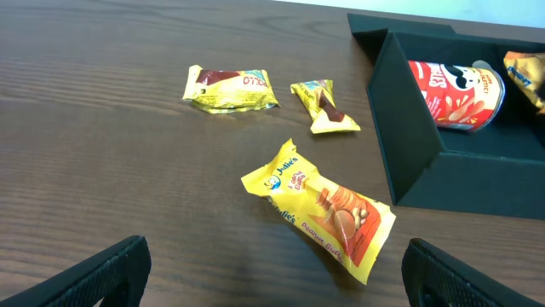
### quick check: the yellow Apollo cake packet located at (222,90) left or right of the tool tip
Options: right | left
left

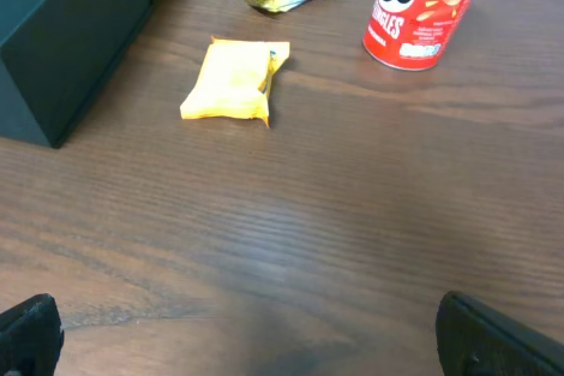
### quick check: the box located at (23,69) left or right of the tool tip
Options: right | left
left

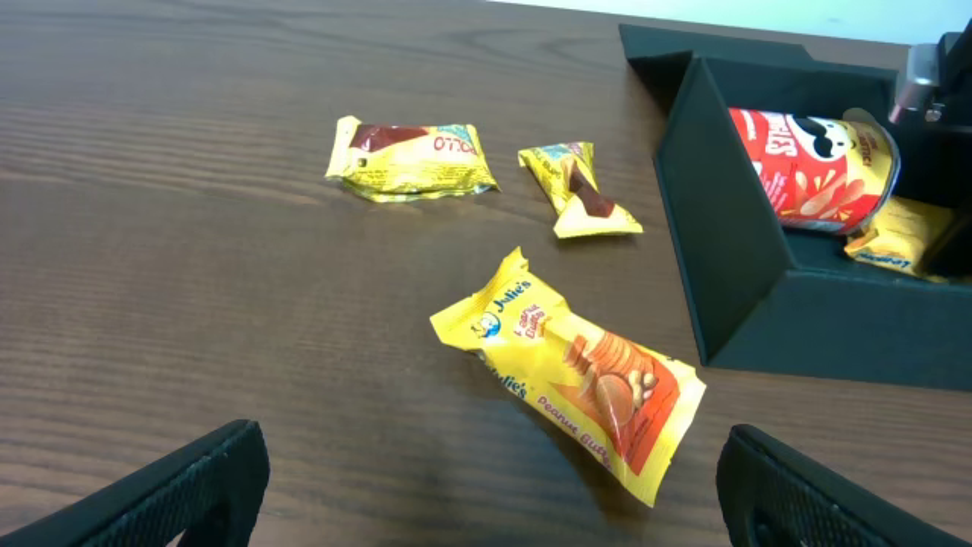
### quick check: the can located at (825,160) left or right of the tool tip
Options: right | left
right

